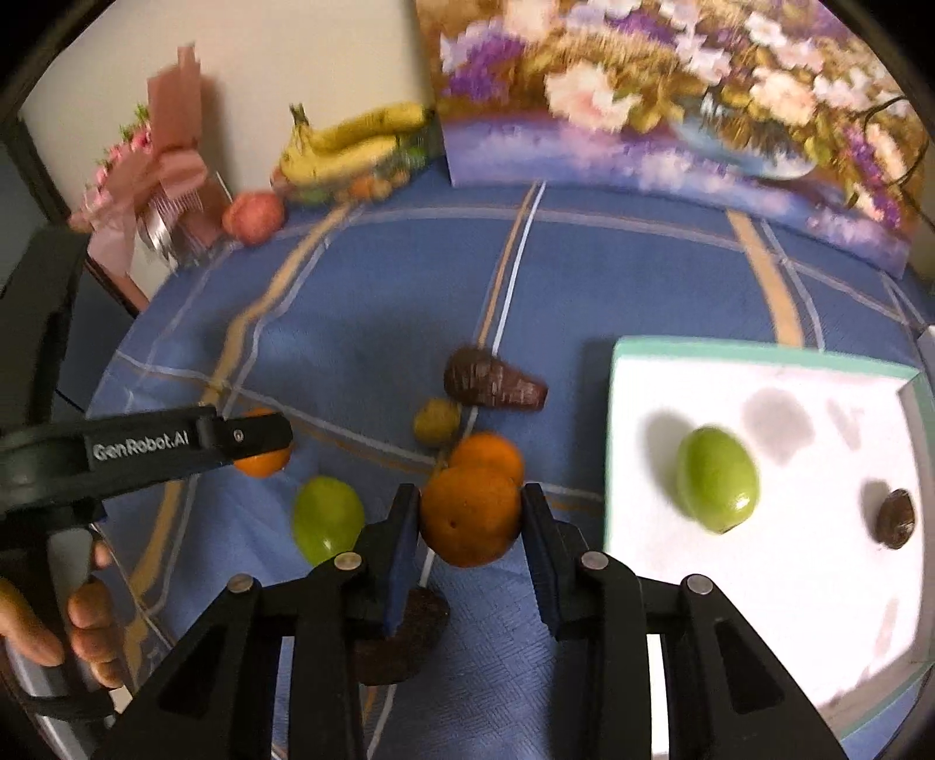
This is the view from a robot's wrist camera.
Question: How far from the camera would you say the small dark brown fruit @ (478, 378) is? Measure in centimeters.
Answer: around 17.4 cm

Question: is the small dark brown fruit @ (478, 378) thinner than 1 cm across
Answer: no

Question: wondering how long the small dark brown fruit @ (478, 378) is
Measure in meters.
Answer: around 0.052 m

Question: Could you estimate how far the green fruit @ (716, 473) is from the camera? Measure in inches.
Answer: around 4.6 in

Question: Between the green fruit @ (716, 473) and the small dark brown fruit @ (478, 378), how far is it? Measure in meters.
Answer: around 0.117 m

